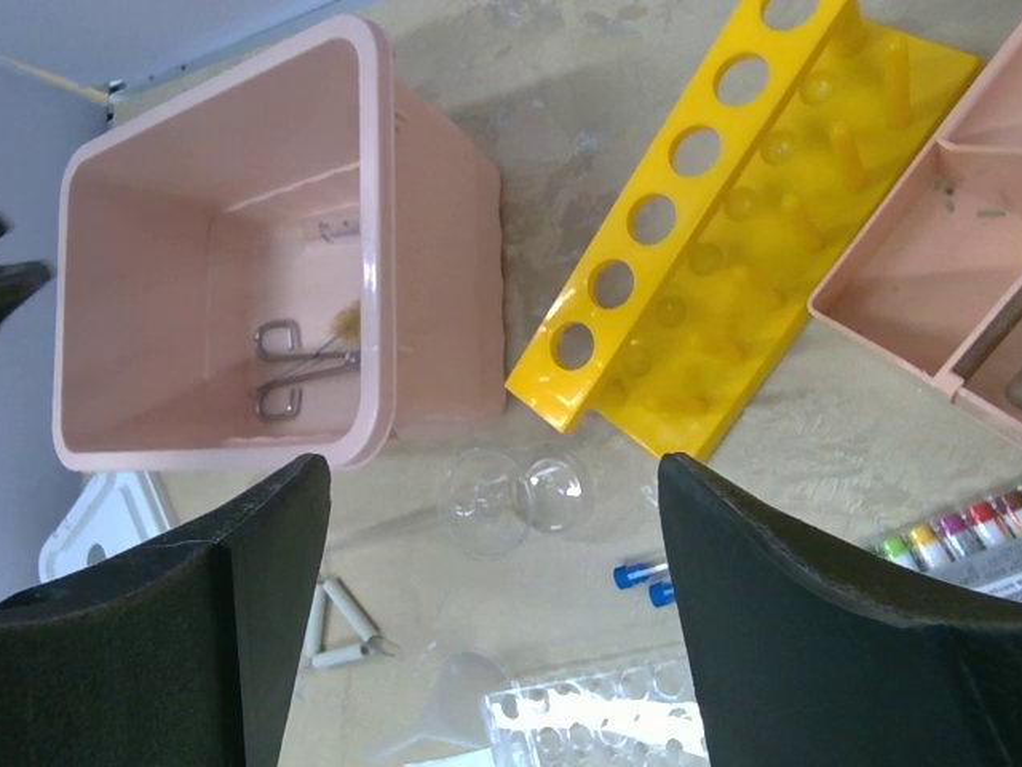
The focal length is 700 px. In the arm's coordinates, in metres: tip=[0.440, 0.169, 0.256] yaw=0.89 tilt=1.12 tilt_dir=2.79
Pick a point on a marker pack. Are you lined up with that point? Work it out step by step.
Marker pack: at (1006, 547)
Spot straight below the gripper: (760, 475)
Offset right in the image ~ 0.099 m
Offset up in the image ~ -0.030 m
Image right, in the arm's axes = (cos(yaw), sin(yaw)) = (cos(0.89), sin(0.89)) = (0.629, 0.777)
Image up, in the arm's axes = (-sin(yaw), cos(yaw)) = (-0.777, 0.629)
Move = offset right * image right + offset up * image up = 0.099 * (0.629, 0.777) + (-0.030) * (-0.777, 0.629) = (0.086, 0.058) m
Target = tip + move = (0.440, 0.169) + (0.086, 0.058) = (0.526, 0.227) m
Length of the move = sqrt(0.086**2 + 0.058**2) = 0.104 m
Lined up (within 0.02 m)? 0.104 >= 0.02, so no
